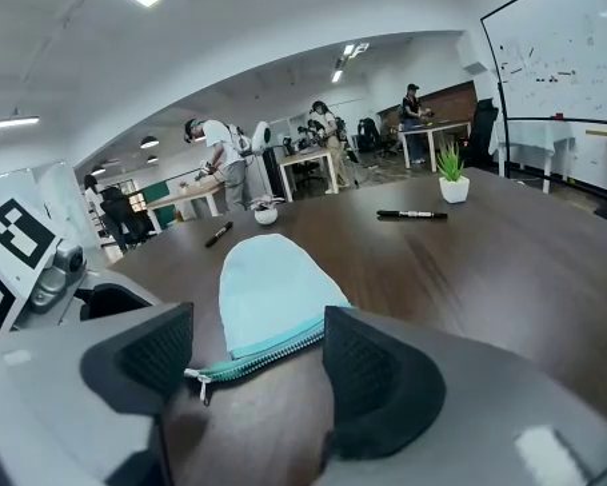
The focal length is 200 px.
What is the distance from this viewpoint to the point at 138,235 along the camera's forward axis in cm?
211.1

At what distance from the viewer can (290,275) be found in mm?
283

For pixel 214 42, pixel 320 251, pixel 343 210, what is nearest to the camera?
pixel 320 251

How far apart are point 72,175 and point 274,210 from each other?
16.900 ft

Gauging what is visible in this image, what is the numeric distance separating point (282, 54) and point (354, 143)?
3.538 m

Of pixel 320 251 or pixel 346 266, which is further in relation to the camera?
pixel 320 251

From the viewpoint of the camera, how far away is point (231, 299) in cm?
25.5

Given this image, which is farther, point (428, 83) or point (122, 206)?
point (428, 83)

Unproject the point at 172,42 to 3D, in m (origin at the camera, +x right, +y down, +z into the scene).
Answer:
(-1.735, -2.845, 1.590)

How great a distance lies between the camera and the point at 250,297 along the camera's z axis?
254mm

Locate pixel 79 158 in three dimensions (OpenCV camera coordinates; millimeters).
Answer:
(-4553, -1590, 2303)

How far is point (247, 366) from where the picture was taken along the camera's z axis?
17.8 centimetres

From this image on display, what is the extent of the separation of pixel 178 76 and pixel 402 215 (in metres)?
3.337

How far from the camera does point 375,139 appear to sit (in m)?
4.740

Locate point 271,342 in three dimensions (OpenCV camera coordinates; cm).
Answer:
(-2.8, 9.9, 19.3)

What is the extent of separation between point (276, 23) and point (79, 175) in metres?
5.285

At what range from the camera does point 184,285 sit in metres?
0.337

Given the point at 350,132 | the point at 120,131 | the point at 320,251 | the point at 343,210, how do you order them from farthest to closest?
the point at 350,132
the point at 120,131
the point at 343,210
the point at 320,251

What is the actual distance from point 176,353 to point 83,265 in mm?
150

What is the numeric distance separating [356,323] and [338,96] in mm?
5774

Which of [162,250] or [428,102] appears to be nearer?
[162,250]

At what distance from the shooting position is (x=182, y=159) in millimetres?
3979

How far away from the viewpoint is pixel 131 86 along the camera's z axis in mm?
1829
